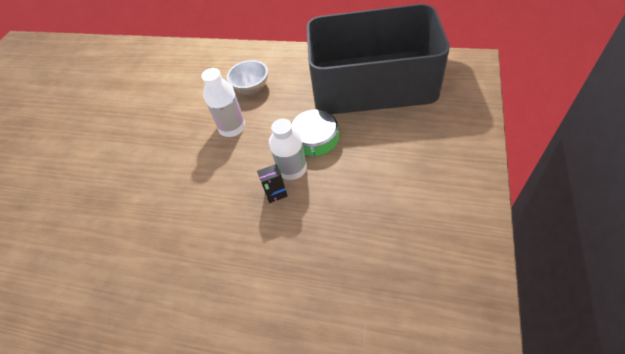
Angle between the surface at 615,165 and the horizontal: 90°
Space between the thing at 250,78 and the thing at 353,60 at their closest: 8.6 cm
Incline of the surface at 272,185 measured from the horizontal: 90°
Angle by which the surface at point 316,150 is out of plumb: 0°
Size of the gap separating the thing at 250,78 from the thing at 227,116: 3.8 cm
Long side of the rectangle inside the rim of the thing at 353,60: 22.8 cm
